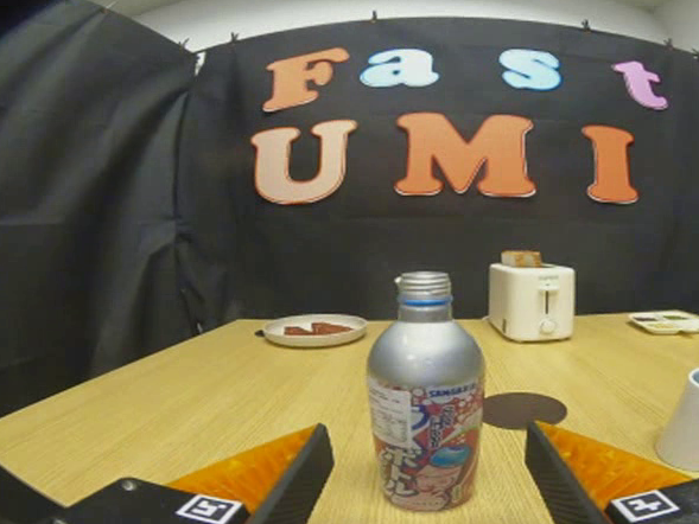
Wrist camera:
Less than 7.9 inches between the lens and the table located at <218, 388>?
No.
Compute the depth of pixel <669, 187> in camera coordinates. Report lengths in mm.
756 millimetres.
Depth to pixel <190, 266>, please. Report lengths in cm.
102.1 centimetres.
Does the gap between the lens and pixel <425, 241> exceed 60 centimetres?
Yes.
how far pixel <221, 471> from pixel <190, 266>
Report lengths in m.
1.006 metres.
